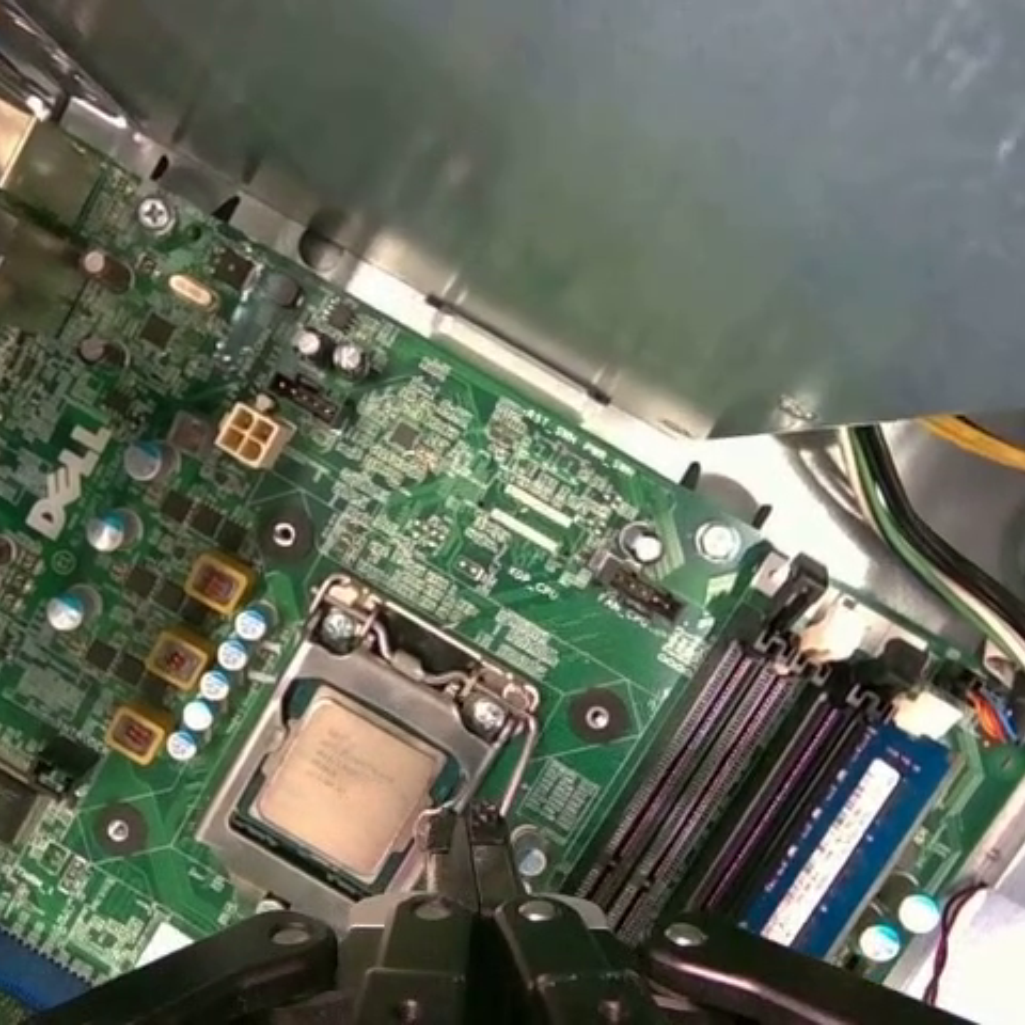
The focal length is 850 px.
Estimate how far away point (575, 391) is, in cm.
17.3
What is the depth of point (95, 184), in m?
0.17
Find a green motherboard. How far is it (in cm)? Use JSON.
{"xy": [221, 443], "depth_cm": 16.2}
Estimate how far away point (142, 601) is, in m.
0.18
